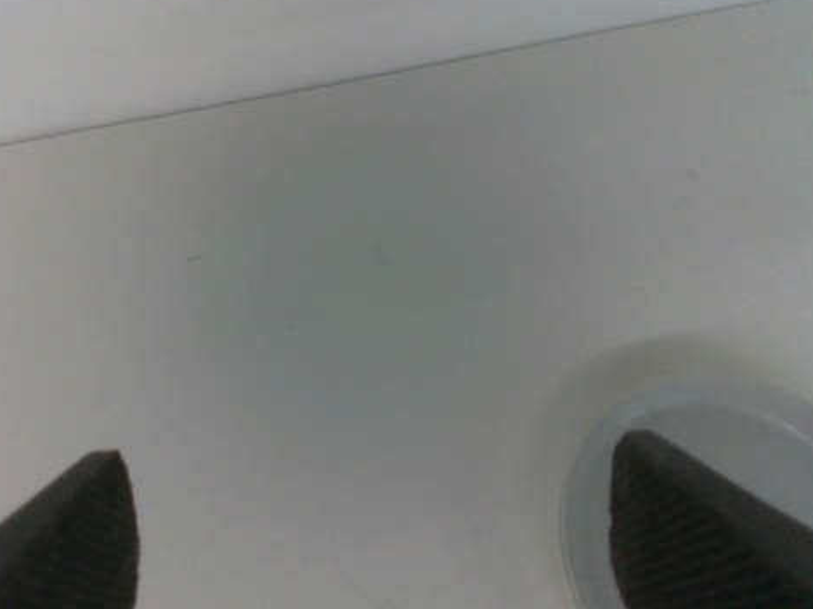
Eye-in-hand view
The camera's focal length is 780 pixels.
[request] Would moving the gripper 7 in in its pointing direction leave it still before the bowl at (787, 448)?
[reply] yep
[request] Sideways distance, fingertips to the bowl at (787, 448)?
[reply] right: 9.4 in
